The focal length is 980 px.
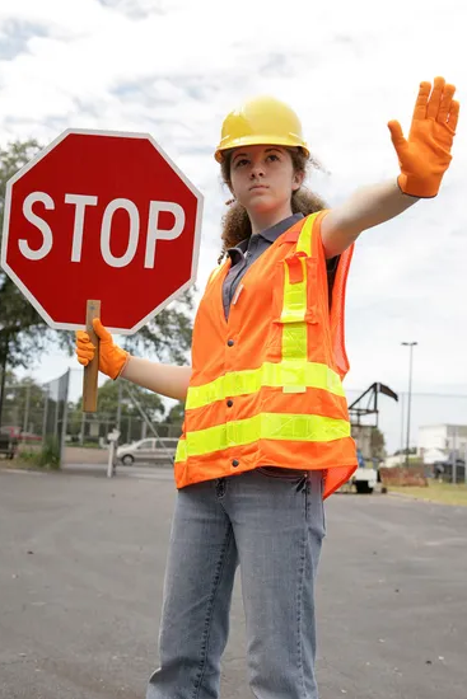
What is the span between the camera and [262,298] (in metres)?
2.66

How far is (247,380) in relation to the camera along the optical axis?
8.58ft

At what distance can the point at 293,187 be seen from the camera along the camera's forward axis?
9.53ft

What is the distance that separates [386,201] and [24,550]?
6936 millimetres

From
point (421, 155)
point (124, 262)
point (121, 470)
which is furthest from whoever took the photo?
point (121, 470)

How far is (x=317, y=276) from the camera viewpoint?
102 inches

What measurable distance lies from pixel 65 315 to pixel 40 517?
834cm

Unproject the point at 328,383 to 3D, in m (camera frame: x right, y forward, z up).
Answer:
(0.25, 2.56, -0.09)

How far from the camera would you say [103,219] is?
13.5ft

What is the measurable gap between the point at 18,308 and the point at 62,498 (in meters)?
18.0

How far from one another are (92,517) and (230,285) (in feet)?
32.6

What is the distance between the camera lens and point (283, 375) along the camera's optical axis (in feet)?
8.31

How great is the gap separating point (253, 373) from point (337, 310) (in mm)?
295

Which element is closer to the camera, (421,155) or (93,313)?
(421,155)

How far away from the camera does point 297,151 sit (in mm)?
2843

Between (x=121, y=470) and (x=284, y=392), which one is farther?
(x=121, y=470)

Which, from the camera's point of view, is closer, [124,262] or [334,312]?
[334,312]

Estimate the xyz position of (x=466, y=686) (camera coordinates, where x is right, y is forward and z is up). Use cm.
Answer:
(106, 450, -154)

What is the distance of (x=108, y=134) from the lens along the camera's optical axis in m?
4.37

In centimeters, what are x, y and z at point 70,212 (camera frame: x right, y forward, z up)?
(-68, 411, 57)

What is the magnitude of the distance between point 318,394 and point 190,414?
1.41 feet

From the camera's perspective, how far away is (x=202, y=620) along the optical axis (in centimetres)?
269

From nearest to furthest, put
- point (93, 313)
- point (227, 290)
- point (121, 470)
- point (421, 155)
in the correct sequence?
point (421, 155), point (227, 290), point (93, 313), point (121, 470)
